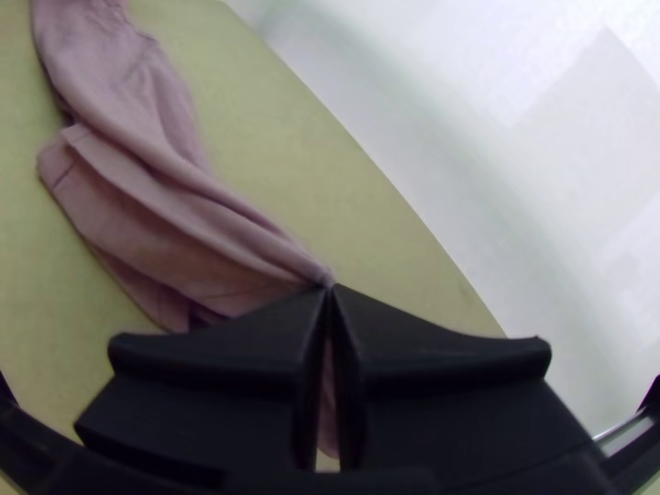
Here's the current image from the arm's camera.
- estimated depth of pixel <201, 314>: 169 millimeters.
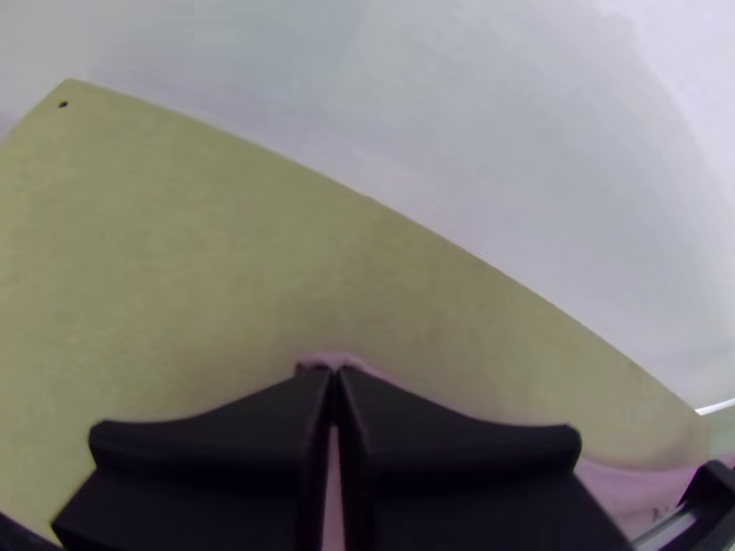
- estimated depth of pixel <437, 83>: 215 millimeters.
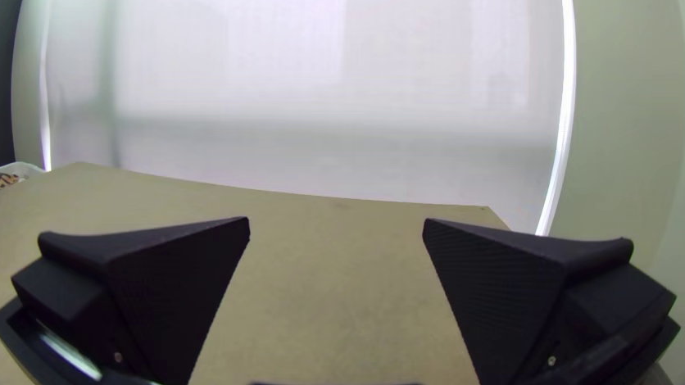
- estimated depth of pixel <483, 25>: 506 millimeters.
